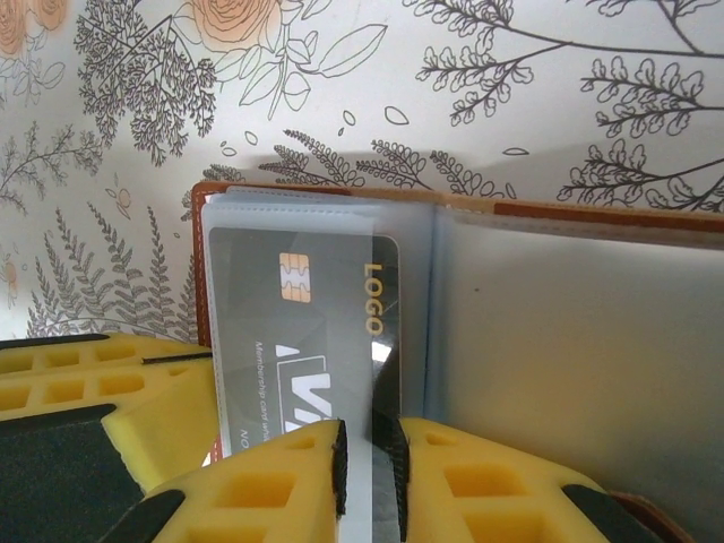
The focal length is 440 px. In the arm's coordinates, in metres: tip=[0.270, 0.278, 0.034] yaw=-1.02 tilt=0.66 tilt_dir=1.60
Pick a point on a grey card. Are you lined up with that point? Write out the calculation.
Grey card: at (300, 328)
Where the gripper would land if it went straight down: (377, 434)
Error right in the picture ≈ -0.019 m
Error up in the picture ≈ 0.022 m
Picture right, in the arm's axes = (cos(yaw), sin(yaw)) = (cos(-1.02), sin(-1.02)) = (0.523, -0.852)
Picture up, in the arm's axes = (-sin(yaw), cos(yaw)) = (0.852, 0.523)
Move = error right × picture right + error up × picture up = -0.019 × (0.523, -0.852) + 0.022 × (0.852, 0.523) = (0.009, 0.028) m
Target = tip + move = (0.270, 0.278) + (0.009, 0.028) = (0.279, 0.306) m
Distance to move = √(0.009² + 0.028²) = 0.029 m
Lined up (within 0.02 m)? 0.029 ≥ 0.02, so no
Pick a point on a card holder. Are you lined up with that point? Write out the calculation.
Card holder: at (566, 339)
Where the gripper would land if it went straight down: (377, 434)
Error right in the picture ≈ 0.037 m
Error up in the picture ≈ 0.028 m
Picture right, in the arm's axes = (cos(yaw), sin(yaw)) = (cos(-1.02), sin(-1.02)) = (0.523, -0.852)
Picture up, in the arm's axes = (-sin(yaw), cos(yaw)) = (0.852, 0.523)
Move = error right × picture right + error up × picture up = 0.037 × (0.523, -0.852) + 0.028 × (0.852, 0.523) = (0.043, -0.017) m
Target = tip + move = (0.270, 0.278) + (0.043, -0.017) = (0.313, 0.261) m
Distance to move = √(0.043² + (-0.017)²) = 0.046 m
Lined up (within 0.02 m)? 0.046 ≥ 0.02, so no
